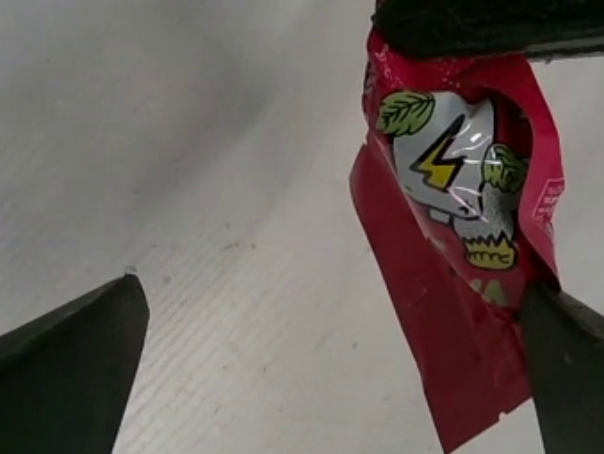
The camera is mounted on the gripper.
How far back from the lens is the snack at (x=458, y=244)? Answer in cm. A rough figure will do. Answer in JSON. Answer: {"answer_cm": 13}
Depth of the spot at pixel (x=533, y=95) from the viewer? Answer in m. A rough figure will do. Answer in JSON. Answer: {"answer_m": 0.13}
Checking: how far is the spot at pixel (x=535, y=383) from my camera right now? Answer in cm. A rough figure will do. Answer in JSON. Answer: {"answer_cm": 14}
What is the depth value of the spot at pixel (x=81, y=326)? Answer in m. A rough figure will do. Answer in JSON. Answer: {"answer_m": 0.12}
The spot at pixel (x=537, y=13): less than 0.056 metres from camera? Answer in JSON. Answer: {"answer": false}
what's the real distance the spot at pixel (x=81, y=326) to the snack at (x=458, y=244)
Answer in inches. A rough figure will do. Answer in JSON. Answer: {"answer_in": 3}
